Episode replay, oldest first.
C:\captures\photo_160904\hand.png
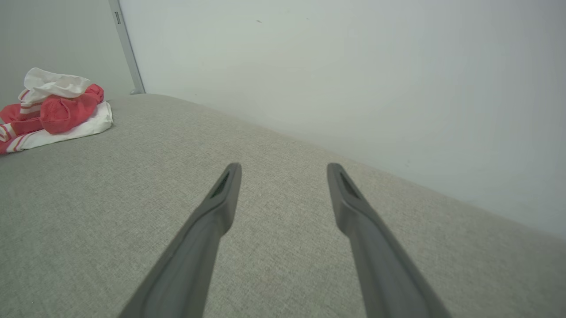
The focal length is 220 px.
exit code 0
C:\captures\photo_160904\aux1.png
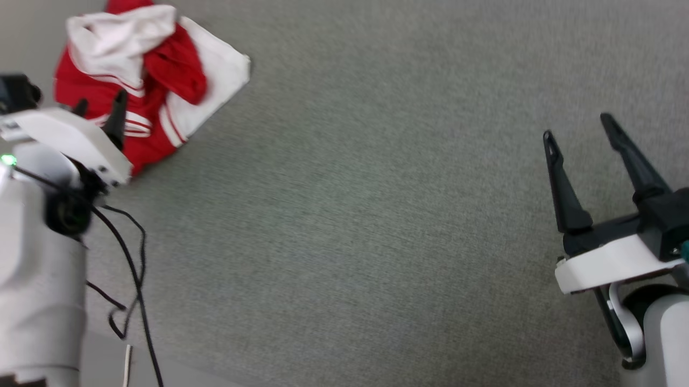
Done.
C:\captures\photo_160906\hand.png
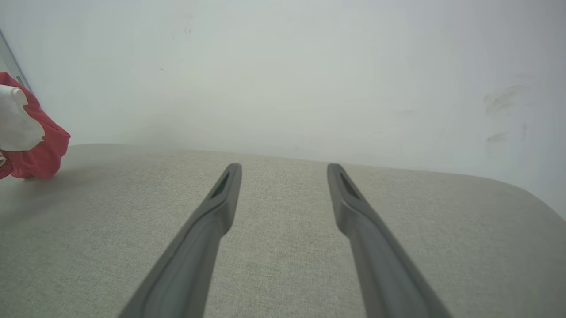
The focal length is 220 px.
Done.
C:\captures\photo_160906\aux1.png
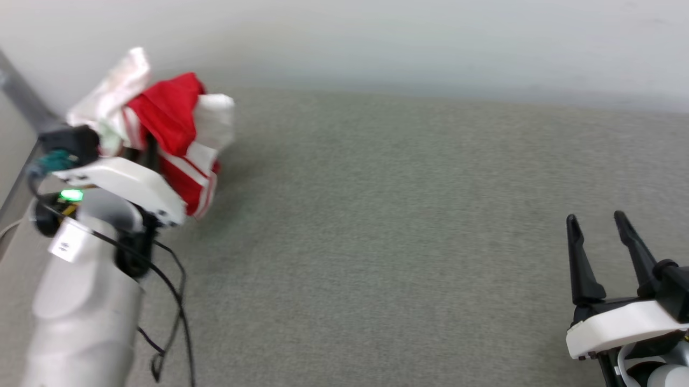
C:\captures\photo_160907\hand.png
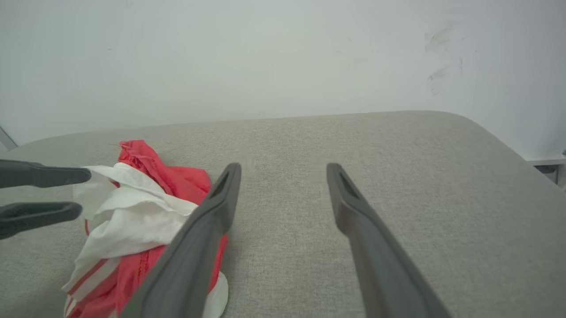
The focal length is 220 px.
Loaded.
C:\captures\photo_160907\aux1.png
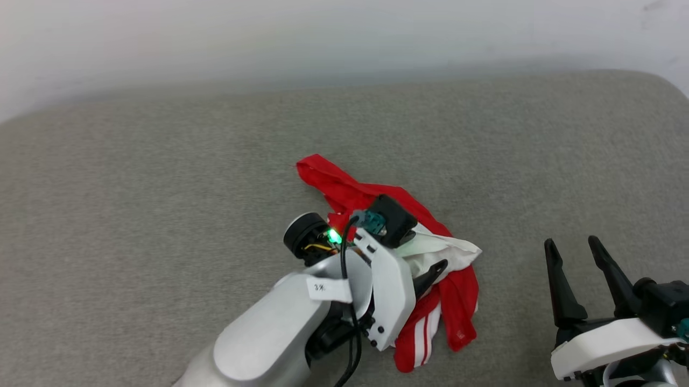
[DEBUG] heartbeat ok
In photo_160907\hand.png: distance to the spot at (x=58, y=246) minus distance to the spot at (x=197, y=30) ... -27 centimeters
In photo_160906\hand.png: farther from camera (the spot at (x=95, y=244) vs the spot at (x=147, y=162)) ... the spot at (x=147, y=162)
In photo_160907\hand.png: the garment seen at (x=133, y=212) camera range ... 16 centimeters
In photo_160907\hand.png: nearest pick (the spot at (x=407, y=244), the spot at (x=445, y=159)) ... the spot at (x=407, y=244)
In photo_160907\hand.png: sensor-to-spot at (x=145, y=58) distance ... 55 centimeters
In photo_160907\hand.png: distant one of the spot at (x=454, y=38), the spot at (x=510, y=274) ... the spot at (x=454, y=38)
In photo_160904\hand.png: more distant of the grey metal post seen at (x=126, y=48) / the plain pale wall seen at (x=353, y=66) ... the grey metal post
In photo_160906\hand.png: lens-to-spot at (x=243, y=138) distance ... 63 centimeters
